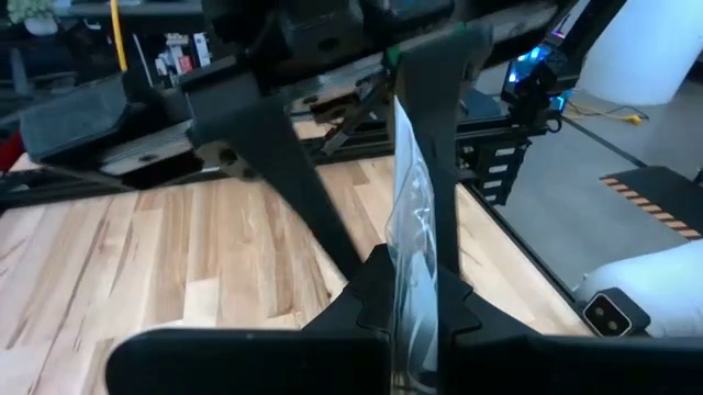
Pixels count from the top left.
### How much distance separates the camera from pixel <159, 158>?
13 cm.

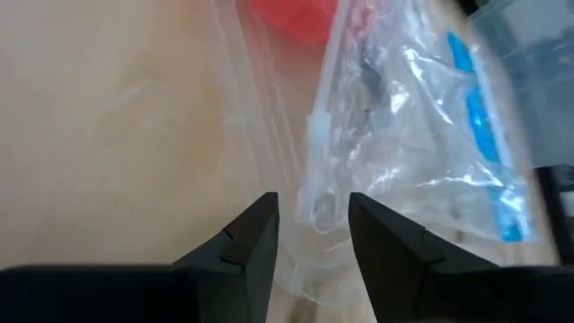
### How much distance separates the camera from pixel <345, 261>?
15 cm.

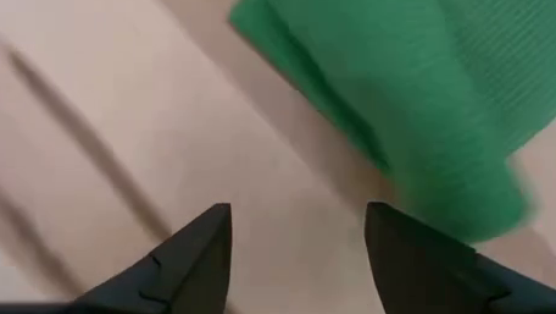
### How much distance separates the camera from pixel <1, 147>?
12 cm.

